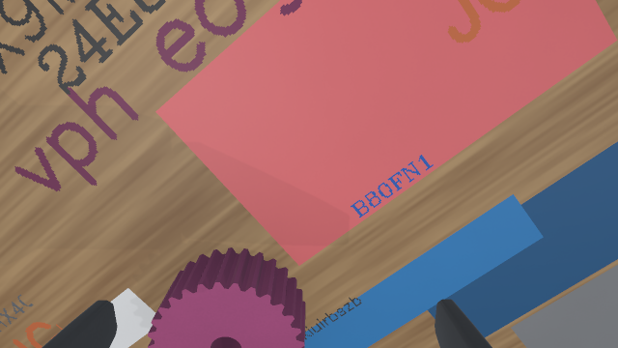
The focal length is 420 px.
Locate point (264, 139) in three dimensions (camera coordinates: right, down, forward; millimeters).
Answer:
(-16, -12, 151)

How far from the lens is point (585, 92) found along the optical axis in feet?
0.475

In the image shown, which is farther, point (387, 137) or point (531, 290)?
point (531, 290)

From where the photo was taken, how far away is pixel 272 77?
0.144 meters

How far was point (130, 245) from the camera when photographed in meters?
0.166

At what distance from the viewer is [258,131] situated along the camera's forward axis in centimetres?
15.0

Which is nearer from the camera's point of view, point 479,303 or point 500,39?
point 500,39

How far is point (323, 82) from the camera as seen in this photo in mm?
144

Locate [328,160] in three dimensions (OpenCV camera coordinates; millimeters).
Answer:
(7, -5, 154)

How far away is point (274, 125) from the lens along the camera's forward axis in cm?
14.9

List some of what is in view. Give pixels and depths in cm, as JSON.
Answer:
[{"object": "gear", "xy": [231, 305], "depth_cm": 14.6}]

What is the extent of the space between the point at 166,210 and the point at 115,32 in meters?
0.065

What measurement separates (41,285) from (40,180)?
47mm

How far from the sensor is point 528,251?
16.5 cm

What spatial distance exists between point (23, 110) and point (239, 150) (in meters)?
0.077

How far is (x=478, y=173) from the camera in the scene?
0.155 m

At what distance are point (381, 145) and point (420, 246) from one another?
0.045 metres
